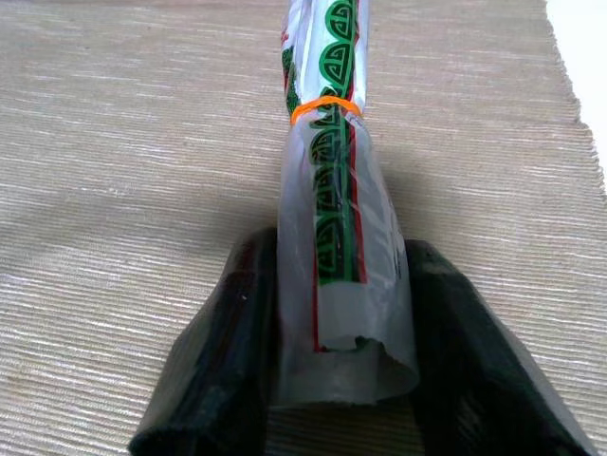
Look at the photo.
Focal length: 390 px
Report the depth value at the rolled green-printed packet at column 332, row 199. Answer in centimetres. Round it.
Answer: 8 centimetres from the camera.
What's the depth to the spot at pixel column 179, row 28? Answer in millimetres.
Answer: About 178 millimetres.
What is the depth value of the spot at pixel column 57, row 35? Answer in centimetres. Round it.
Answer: 18 centimetres or so.
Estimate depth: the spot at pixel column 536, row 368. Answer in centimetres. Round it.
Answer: The camera is 6 centimetres from the spot at pixel column 536, row 368.
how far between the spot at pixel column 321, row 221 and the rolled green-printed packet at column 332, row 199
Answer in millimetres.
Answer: My estimate is 5 millimetres.
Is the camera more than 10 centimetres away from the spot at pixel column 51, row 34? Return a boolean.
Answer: true
